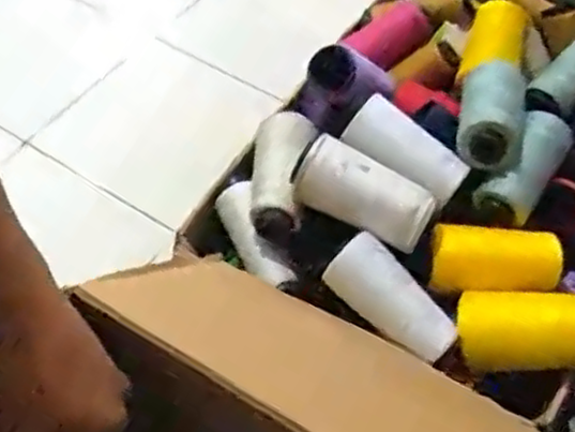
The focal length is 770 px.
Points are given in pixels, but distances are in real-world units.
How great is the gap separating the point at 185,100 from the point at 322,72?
0.971 meters

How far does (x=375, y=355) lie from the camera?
0.547 metres

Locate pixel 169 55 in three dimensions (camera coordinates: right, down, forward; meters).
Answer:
(-0.262, -0.358, 1.718)

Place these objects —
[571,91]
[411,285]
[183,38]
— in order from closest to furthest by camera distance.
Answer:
1. [411,285]
2. [571,91]
3. [183,38]

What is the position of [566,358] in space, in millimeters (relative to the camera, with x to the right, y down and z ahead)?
(210, 107, 582)

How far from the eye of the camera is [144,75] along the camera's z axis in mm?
1639

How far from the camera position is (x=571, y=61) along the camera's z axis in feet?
2.521

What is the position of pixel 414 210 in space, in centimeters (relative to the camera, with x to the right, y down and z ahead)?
(9.8, -0.4, 59.2)

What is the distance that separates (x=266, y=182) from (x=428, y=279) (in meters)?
0.155

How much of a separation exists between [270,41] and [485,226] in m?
1.137

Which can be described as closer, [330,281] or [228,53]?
[330,281]

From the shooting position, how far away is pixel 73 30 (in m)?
1.687

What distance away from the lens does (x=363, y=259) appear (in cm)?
59.4

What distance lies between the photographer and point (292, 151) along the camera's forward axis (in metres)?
0.648

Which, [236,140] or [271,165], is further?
[236,140]

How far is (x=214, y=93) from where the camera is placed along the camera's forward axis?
1647mm

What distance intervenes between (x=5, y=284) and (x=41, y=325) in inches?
1.14

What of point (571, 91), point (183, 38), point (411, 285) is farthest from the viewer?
point (183, 38)

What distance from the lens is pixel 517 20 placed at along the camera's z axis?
0.787m

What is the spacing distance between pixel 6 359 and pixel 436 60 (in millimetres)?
526

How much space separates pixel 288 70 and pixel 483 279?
43.45 inches

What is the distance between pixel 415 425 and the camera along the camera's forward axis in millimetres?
484

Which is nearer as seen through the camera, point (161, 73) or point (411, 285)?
point (411, 285)
